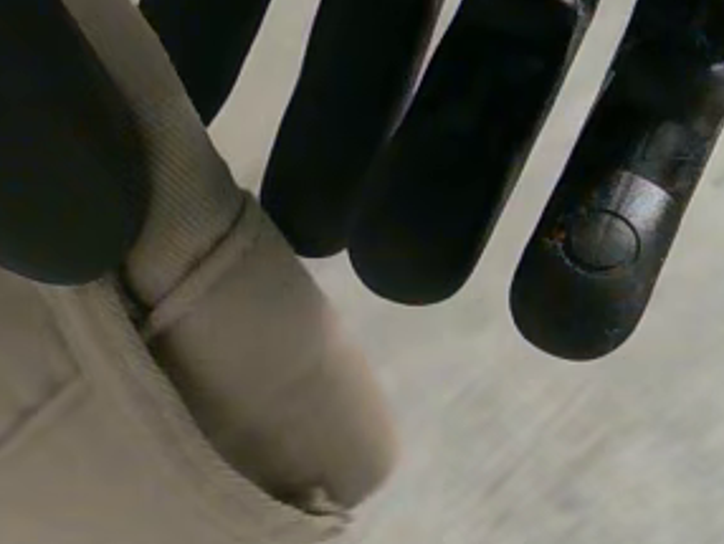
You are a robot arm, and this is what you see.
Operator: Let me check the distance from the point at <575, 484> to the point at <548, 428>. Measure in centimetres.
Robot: 4.0 centimetres
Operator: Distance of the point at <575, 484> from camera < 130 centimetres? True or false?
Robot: True
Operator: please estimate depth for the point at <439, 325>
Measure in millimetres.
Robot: 684 millimetres
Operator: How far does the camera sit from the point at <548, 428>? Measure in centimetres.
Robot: 66.9 centimetres
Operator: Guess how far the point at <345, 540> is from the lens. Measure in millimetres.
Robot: 616 millimetres
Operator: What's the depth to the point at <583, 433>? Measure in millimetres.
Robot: 673 millimetres
